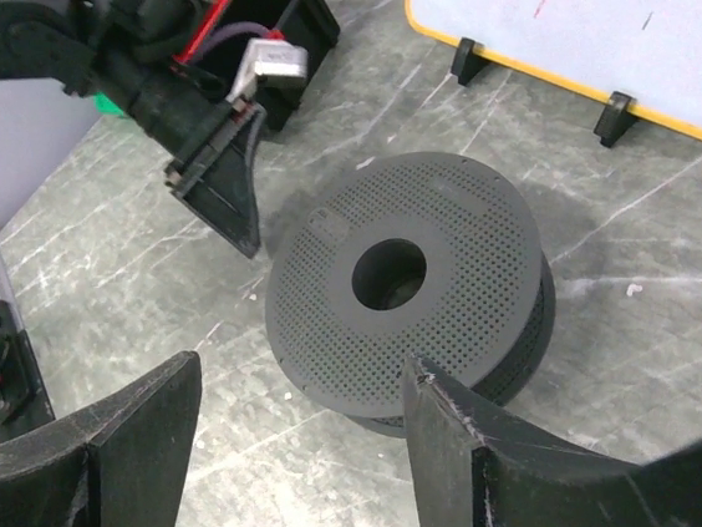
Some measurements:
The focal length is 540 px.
> so is the black perforated plastic spool @ (431, 199) left of the tool tip or what
No.
> In the direction the fingers point, how far is the black perforated plastic spool @ (431, 199) ahead of the jaws?
Roughly 21.4cm.
